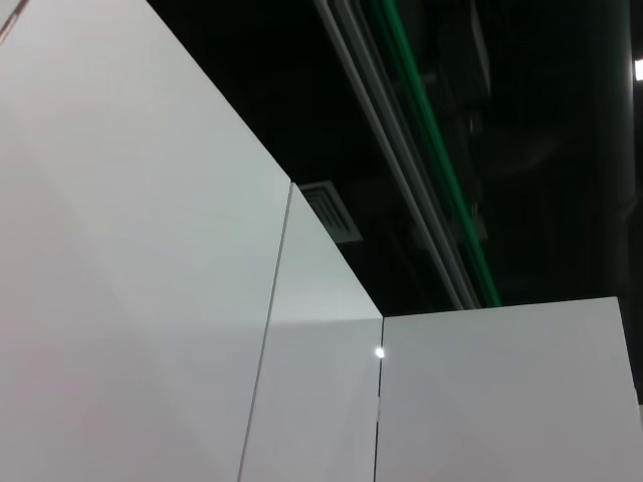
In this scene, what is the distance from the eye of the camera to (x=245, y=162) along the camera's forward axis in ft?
2.425

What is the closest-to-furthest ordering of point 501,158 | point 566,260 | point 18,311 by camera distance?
point 18,311 → point 501,158 → point 566,260

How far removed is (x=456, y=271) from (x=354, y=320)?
215.6 centimetres

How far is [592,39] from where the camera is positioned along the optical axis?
2.243 metres

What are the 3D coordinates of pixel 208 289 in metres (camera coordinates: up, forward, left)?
(-0.046, 0.612, 0.106)

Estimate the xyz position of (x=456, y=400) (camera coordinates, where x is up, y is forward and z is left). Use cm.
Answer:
(-24.0, 94.4, -21.7)

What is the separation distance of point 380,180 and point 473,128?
45.1 cm

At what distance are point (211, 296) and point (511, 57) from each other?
6.792ft

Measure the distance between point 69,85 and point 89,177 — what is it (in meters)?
0.080

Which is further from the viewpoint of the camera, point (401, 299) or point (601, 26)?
point (401, 299)

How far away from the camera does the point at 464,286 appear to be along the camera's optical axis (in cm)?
313.1

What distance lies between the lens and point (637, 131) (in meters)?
2.600

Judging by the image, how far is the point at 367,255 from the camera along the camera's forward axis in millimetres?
3135

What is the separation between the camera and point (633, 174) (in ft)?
8.994

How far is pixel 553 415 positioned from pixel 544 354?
9.9 centimetres

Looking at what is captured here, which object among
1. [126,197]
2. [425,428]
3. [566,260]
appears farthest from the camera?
[566,260]

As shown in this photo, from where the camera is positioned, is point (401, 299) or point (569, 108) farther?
point (401, 299)

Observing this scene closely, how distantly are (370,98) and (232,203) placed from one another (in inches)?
59.22

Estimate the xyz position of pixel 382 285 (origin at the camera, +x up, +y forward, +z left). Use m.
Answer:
(-0.229, 3.357, -0.370)

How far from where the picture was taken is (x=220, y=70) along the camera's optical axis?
2.301m

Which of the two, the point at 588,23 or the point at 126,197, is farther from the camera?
the point at 588,23

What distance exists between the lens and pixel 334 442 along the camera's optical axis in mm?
802

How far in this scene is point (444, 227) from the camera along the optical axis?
9.195ft
